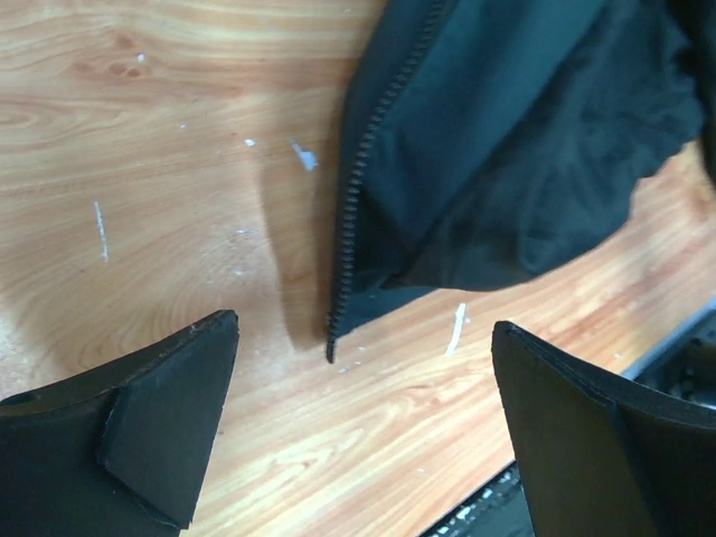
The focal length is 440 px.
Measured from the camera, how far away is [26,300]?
0.501 feet

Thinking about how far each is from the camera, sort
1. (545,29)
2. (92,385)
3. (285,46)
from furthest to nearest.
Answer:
1. (285,46)
2. (545,29)
3. (92,385)

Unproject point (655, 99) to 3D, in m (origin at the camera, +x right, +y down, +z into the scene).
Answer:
(0.253, -0.151, 0.376)

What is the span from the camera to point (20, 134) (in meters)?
0.150

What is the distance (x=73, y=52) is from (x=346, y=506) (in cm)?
23.7

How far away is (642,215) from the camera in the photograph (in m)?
0.397

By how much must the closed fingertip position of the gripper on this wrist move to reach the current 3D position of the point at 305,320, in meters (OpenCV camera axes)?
(-0.028, 0.005, 0.064)

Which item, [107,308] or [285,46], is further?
[285,46]

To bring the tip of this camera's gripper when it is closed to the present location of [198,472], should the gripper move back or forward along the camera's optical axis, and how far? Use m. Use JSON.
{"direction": "back", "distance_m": 0.030}

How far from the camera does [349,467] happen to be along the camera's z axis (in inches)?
9.07

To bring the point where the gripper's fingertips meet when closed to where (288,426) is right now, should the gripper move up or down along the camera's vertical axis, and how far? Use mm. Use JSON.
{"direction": "down", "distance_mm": 56}

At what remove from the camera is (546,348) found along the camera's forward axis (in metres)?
0.113

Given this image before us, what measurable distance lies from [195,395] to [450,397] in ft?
0.618

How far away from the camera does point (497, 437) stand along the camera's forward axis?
296 mm

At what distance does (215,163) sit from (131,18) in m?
0.062

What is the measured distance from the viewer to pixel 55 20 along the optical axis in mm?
155

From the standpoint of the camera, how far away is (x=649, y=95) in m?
0.371

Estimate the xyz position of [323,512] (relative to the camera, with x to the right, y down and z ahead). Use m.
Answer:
(-0.021, 0.123, 0.222)

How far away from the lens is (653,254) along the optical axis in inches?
16.21

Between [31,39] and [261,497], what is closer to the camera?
[31,39]

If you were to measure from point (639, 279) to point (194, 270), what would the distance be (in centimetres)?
38.9

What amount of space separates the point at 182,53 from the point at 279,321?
0.122 m

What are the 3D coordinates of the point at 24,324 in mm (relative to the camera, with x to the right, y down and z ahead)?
(-121, 19, 153)

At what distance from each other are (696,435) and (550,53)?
0.559ft

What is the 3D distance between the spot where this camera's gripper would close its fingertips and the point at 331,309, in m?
0.064

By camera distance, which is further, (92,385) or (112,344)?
(112,344)

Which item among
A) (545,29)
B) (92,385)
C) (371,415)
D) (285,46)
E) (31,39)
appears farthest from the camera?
(371,415)
